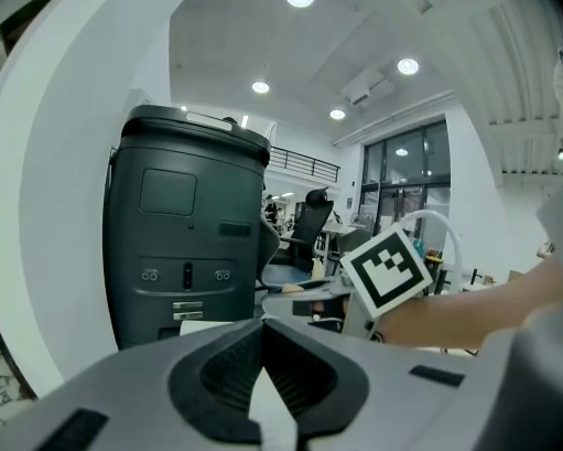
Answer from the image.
Please tell me the depth of the surface at (248, 207) as seen from the camera.
=> It's roughly 56 cm from the lens.
Give me the range from the camera to the surface at (225, 157).
=> I'd estimate 49 cm.
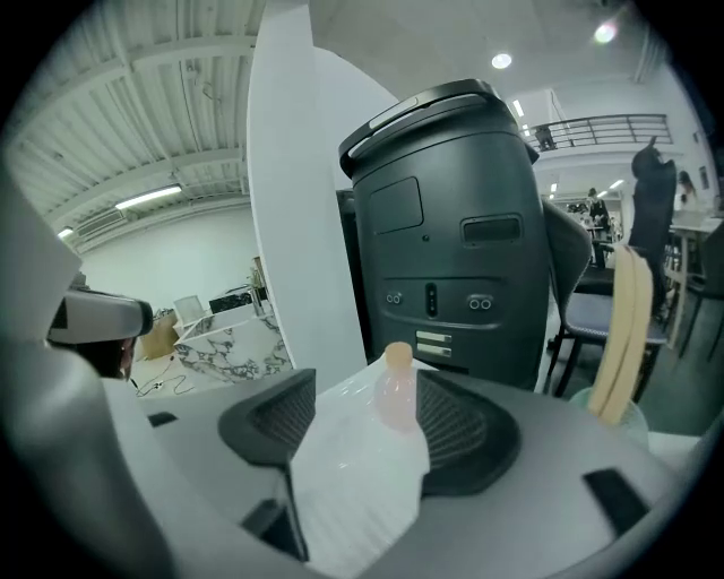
Please tell me the depth of the surface at (232, 244) as seen from the camera.
=> It's roughly 268 cm from the lens.
Give me the range from the camera to the surface at (441, 258).
=> I'd estimate 37 cm.
